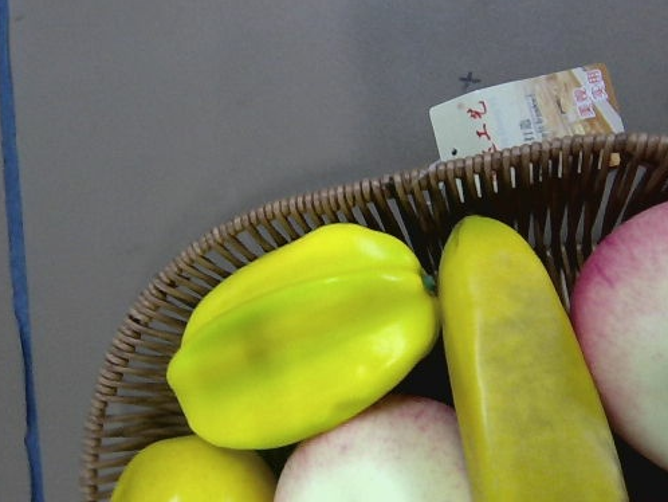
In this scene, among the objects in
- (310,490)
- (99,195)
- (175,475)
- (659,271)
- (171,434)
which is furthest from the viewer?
(99,195)

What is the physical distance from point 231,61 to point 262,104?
2.7 cm

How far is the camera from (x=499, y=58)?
10.15 inches

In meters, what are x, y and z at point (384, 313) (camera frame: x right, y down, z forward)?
(0.016, 0.020, 0.201)

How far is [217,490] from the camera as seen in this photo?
0.700 feet

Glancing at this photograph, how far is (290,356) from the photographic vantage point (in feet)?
0.670

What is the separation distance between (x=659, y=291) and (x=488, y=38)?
5.47 inches

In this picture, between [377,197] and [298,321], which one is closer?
[298,321]

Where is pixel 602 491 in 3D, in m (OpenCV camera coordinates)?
(0.070, 0.063, 0.161)

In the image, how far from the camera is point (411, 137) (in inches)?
10.54

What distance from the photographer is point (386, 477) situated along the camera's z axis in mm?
186

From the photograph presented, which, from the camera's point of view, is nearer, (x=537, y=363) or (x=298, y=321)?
(x=537, y=363)

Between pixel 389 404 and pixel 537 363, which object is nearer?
pixel 537 363

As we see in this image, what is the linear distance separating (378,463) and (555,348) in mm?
63

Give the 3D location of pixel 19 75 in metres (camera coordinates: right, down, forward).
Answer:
(-0.167, -0.093, 0.330)

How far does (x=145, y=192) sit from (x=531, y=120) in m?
0.183

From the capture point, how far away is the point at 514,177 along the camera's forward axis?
21.9cm

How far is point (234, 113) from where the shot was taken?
11.53 inches

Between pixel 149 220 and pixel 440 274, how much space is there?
0.161 m

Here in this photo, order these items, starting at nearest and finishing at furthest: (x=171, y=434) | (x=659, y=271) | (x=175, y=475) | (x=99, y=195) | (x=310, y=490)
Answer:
(x=659, y=271) < (x=310, y=490) < (x=175, y=475) < (x=171, y=434) < (x=99, y=195)

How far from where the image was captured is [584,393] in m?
0.174

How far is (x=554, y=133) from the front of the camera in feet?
0.796

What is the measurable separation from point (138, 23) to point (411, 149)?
0.154m
